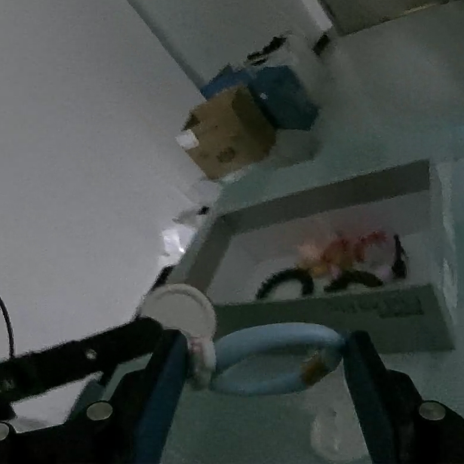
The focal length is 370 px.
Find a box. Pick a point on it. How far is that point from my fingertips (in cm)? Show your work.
Where the fingertips would meet: pixel (270, 344), depth ≈ 12.9 cm
Box: pixel (226, 134), depth ≈ 116.5 cm
Forward = object depth - fingertip depth = 116.5 - 12.9 = 103.6 cm
Right of the fingertips ≈ -13.7 cm
Down from the fingertips ≈ -39.1 cm
Distance = √(forward² + right² + down²) = √(103.6² + (-13.7)² + (-39.1)²) = 111.6 cm
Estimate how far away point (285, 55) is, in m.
1.403
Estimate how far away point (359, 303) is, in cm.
17.1
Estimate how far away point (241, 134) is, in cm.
115.8
